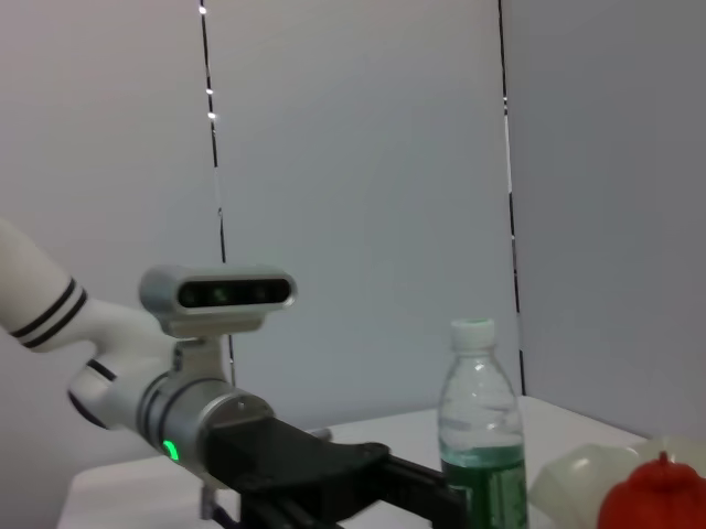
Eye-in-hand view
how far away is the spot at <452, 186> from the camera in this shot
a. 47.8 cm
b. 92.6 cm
b
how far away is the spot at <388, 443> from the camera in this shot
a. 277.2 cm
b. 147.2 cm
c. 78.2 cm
c
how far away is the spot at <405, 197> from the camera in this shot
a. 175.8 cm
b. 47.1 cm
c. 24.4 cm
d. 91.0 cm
d
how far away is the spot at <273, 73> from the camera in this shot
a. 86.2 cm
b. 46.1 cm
a
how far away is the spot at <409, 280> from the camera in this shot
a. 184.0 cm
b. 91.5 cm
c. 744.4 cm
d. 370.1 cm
b
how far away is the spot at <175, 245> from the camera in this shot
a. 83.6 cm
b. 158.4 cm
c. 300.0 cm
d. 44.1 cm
a
